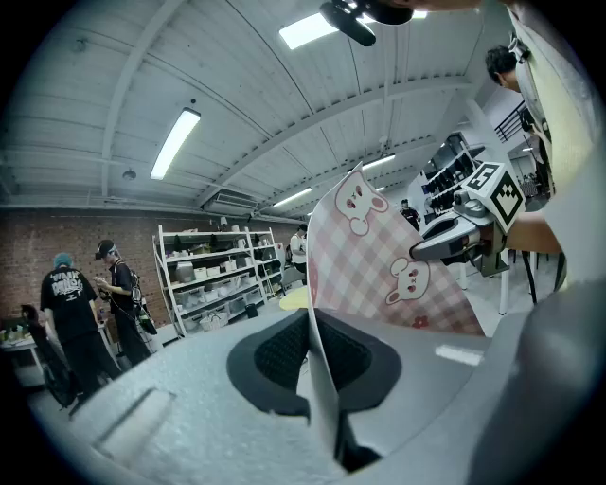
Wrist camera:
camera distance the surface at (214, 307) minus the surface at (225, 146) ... 1.3 feet
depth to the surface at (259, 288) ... 11.1 feet
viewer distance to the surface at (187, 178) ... 6.5 feet
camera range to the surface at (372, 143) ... 8.5 feet
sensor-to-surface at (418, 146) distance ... 8.3 feet
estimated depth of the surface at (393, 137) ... 8.0 feet
